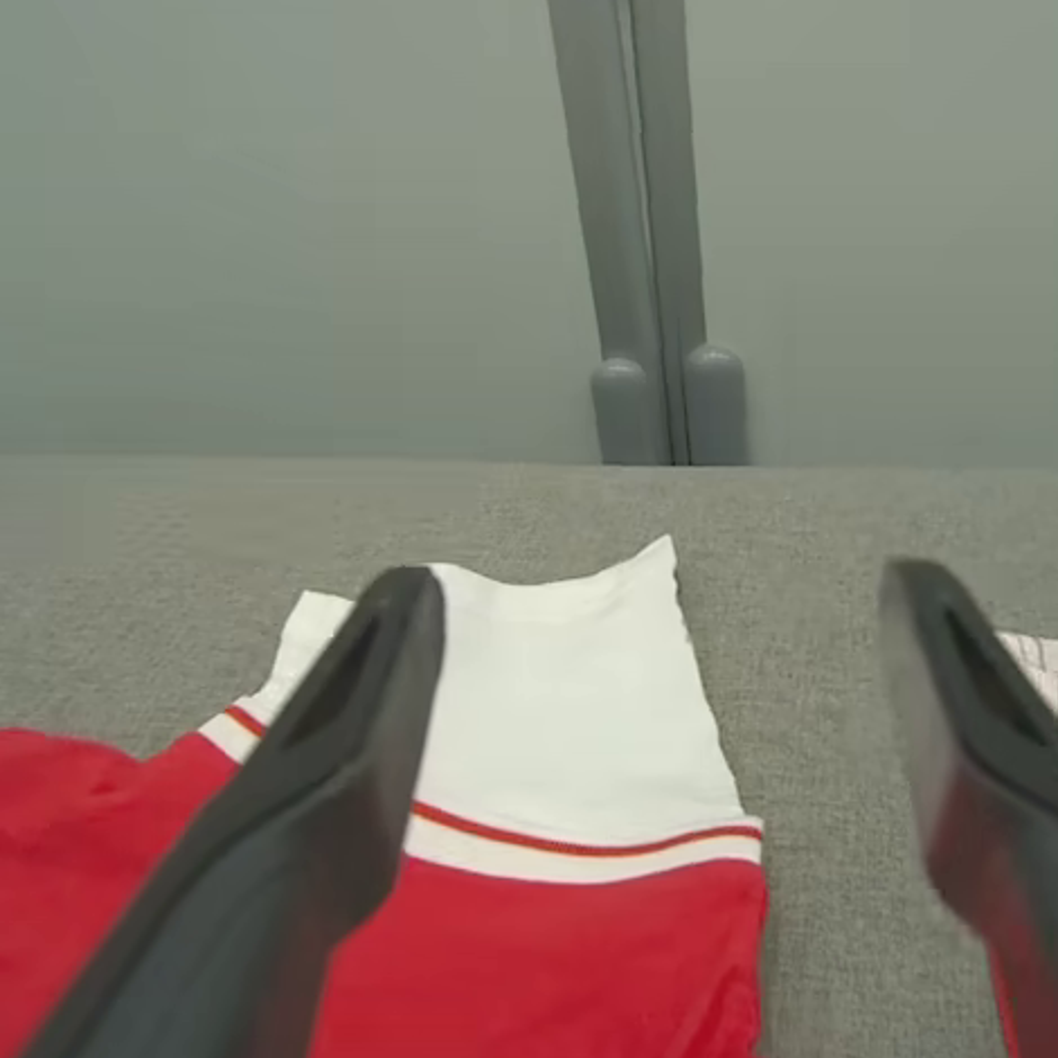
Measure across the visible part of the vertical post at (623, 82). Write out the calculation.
Real size ≈ 6.4 cm
Edges: (560, 90), (688, 74)
Apparent size = sqrt((688 - 560)^2 + (90 - 74)^2) = 129 px
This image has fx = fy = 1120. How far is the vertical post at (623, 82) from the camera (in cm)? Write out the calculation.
Distance = focal length * real size / apparent size = 1120 * 6.4 / 129 = 55.6 cm
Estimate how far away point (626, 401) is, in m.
0.664
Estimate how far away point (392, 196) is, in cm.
62.3
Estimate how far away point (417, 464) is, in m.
0.422
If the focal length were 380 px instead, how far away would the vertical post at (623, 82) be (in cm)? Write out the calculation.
Distance = focal length * real size / apparent size = 380 * 6.4 / 129 = 18.9 cm
